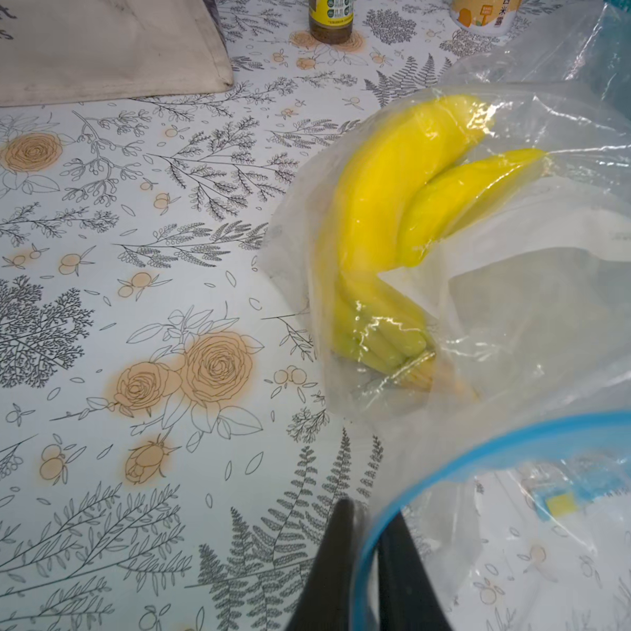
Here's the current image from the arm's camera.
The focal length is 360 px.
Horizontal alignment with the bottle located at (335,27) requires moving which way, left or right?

left

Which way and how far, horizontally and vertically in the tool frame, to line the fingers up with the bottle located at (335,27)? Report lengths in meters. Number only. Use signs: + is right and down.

-0.024, -0.165

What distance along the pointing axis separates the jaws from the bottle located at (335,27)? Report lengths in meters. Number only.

0.365

